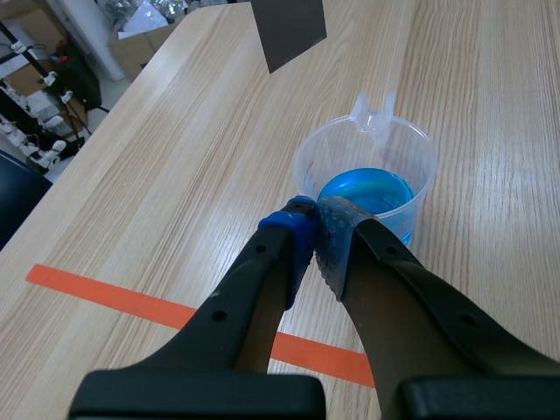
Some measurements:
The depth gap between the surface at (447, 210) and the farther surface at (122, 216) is 9.0 centimeters.
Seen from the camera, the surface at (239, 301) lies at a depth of 7.2 centimeters.
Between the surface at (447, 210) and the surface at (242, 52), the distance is 39.0 centimeters.
